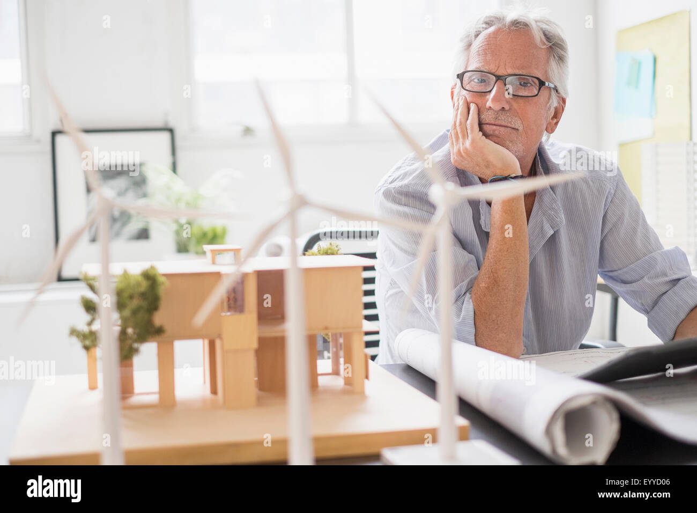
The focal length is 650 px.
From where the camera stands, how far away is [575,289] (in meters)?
1.46

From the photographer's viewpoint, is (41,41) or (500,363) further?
(41,41)

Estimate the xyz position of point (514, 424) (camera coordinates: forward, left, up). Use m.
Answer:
(0.64, -0.16, -0.17)

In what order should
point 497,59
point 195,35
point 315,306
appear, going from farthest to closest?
point 195,35, point 497,59, point 315,306

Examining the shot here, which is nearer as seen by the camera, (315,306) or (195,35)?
(315,306)

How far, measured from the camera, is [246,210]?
3.73 meters

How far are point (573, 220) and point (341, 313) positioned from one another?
0.88 m

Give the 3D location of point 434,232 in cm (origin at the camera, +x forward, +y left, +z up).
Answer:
(51, -7, 2)

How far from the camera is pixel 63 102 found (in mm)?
3367

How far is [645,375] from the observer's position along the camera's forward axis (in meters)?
0.85

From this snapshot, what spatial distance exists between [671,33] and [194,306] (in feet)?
11.1

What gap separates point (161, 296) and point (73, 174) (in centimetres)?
313

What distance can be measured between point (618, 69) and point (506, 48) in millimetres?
2850

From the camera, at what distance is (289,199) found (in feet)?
1.49

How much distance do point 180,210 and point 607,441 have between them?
1.40ft

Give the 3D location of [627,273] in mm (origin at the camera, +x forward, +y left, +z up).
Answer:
(1464, -631, -38)

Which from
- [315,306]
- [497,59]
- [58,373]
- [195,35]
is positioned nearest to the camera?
[315,306]

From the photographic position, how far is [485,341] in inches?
46.6

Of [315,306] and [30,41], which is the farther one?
[30,41]

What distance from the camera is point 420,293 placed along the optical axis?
4.18 ft

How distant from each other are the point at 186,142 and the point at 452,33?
5.75 feet

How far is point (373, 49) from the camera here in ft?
12.7

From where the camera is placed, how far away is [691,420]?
2.26ft
